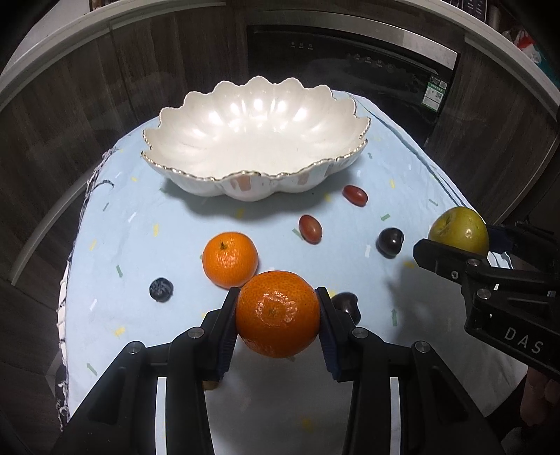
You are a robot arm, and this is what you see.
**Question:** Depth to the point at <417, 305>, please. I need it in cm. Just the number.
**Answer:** 16.2

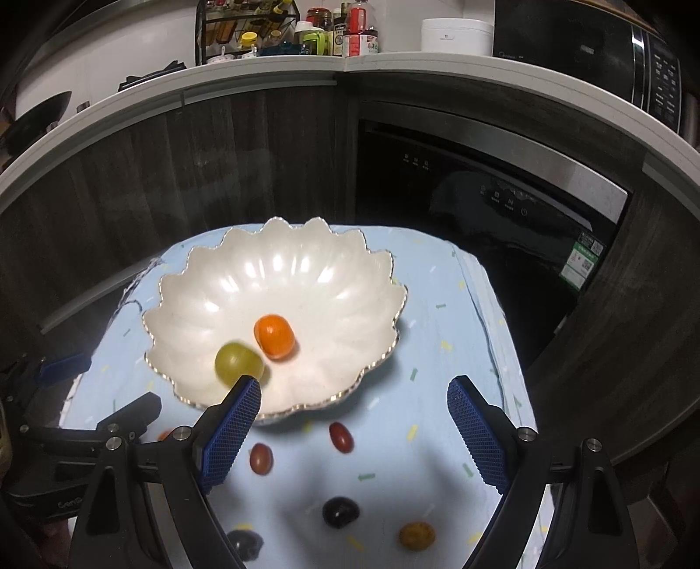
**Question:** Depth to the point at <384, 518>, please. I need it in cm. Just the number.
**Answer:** 16.5

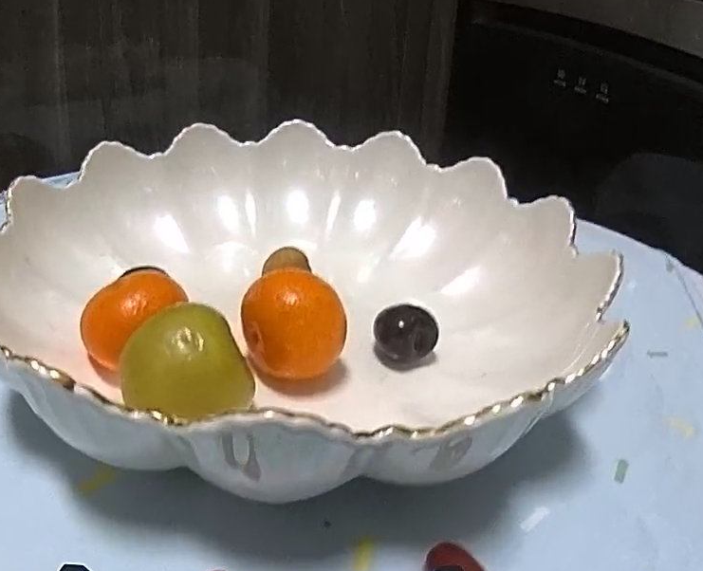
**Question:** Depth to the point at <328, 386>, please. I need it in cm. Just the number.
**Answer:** 23.8

